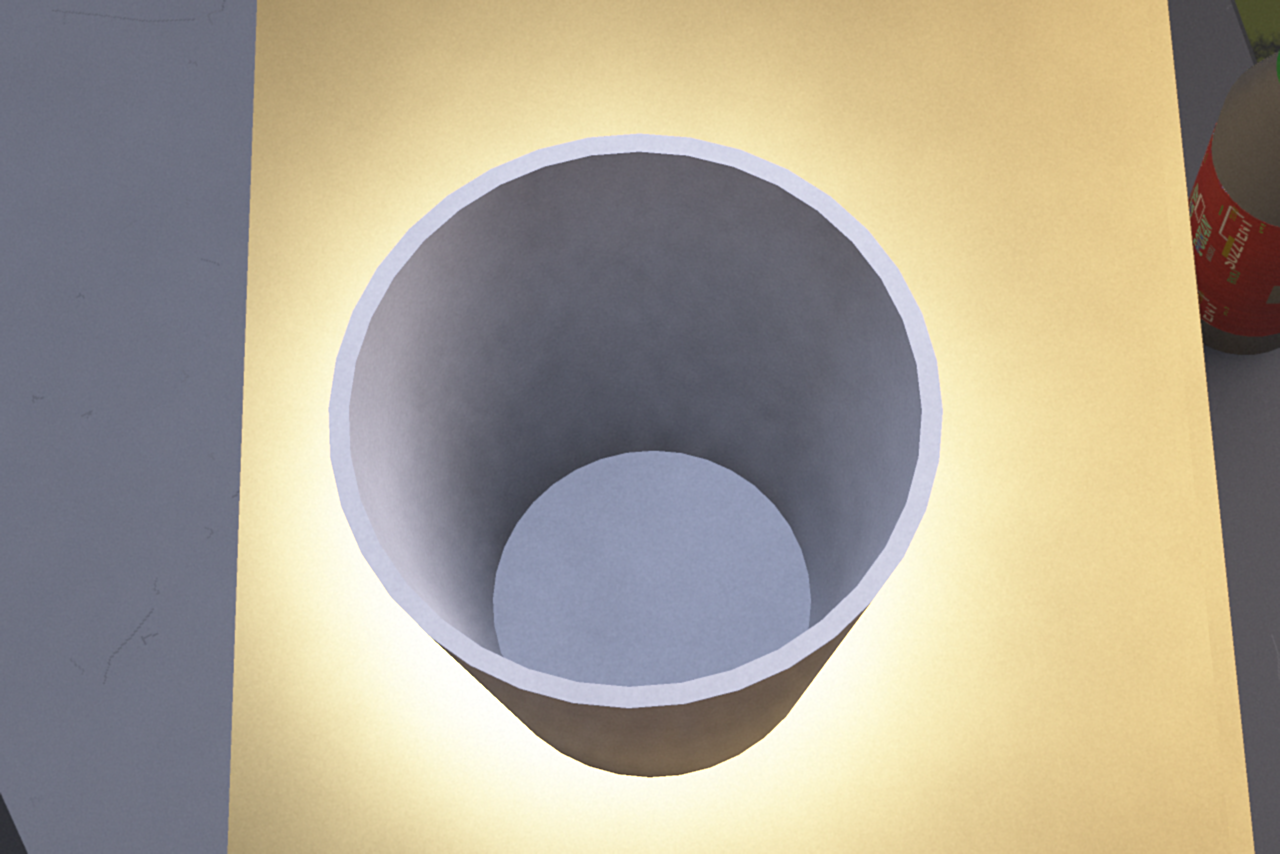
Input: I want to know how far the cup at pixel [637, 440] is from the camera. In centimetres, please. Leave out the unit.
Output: 48.1
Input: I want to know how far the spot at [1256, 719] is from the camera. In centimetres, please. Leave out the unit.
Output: 78.9
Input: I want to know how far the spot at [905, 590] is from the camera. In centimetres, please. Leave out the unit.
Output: 47.8
